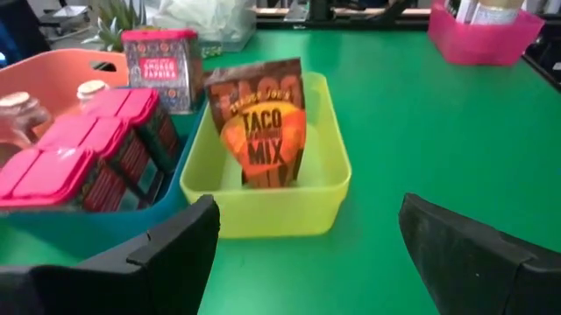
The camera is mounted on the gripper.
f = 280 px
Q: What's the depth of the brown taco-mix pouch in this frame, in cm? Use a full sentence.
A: Measured from the camera, the brown taco-mix pouch is 24.5 cm away.
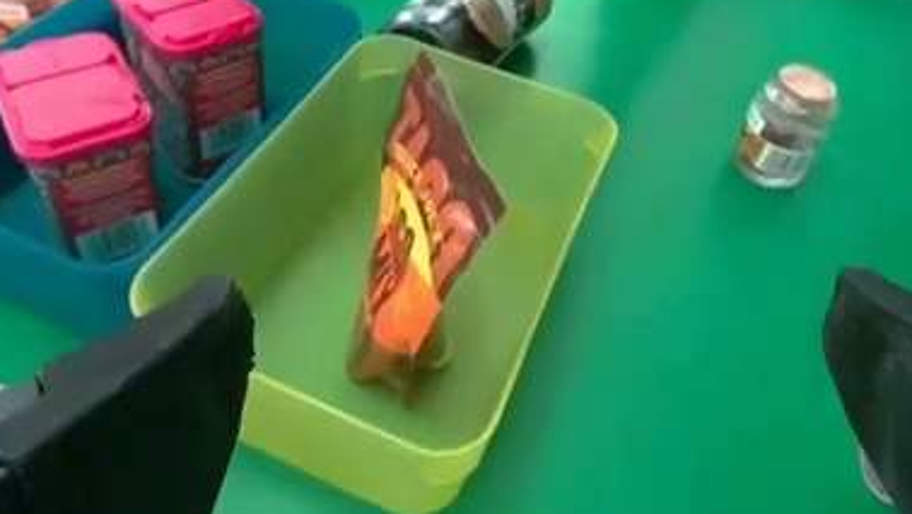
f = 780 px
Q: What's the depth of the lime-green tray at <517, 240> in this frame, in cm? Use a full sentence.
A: Measured from the camera, the lime-green tray at <517, 240> is 37.6 cm away.
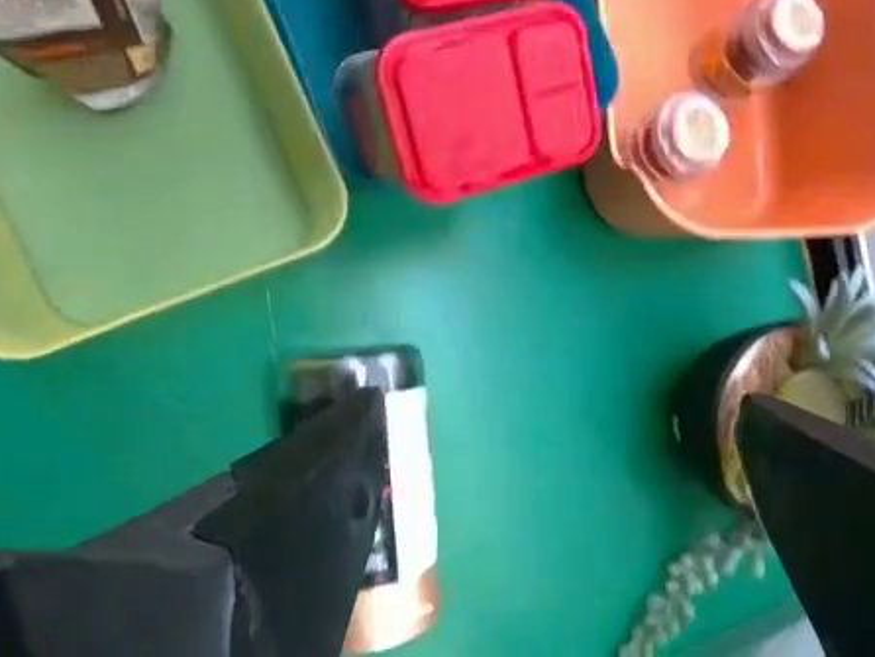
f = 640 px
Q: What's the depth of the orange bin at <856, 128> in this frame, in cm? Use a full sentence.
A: Measured from the camera, the orange bin at <856, 128> is 32.6 cm away.
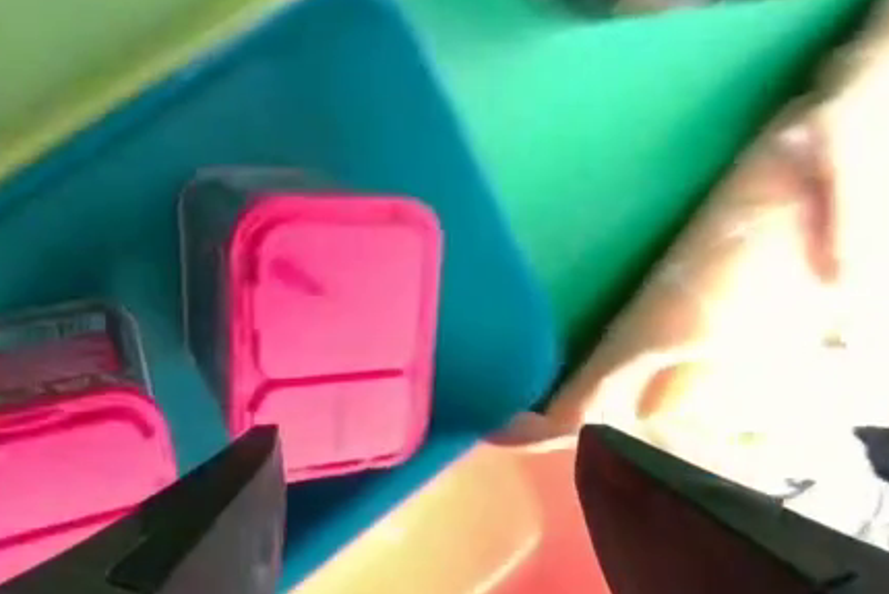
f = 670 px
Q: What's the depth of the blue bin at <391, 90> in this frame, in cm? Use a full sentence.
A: Measured from the camera, the blue bin at <391, 90> is 17.6 cm away.
